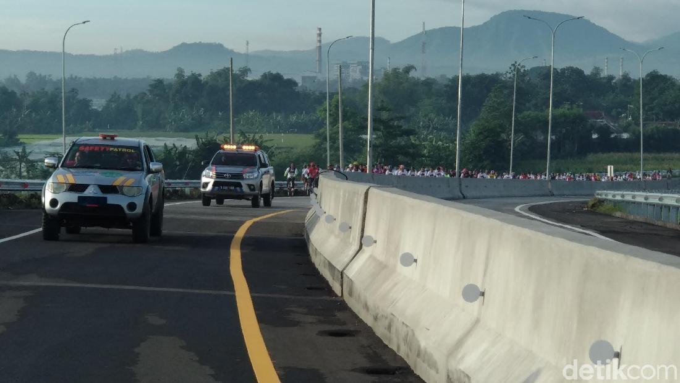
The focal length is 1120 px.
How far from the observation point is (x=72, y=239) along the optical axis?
58.9ft

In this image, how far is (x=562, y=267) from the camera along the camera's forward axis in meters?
5.44

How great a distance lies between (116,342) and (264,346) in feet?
3.68

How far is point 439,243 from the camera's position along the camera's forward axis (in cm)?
817

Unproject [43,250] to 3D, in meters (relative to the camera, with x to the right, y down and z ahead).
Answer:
(-4.16, 0.82, 15.70)

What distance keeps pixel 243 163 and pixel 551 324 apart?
29.3 m

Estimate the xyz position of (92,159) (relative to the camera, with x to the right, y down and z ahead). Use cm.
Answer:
(-407, -52, 1838)

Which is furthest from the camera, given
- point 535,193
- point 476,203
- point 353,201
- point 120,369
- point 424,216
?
point 535,193

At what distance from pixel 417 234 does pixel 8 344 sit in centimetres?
325

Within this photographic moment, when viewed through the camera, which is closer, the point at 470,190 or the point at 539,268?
the point at 539,268

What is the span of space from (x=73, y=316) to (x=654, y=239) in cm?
1607

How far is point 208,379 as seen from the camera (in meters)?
7.26

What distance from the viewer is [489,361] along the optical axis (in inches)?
242

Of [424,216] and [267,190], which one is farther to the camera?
[267,190]

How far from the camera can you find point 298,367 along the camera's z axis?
25.4 feet

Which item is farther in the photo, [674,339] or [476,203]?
[476,203]

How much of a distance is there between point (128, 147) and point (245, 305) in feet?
27.8

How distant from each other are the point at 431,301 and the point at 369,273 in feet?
7.95

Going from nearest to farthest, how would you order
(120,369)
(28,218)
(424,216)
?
(120,369)
(424,216)
(28,218)

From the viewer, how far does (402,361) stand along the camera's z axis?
792 cm

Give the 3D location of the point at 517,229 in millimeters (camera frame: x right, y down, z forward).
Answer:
(1006, 218, 6352)

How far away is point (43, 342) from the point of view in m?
8.39

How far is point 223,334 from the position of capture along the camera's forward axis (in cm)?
899
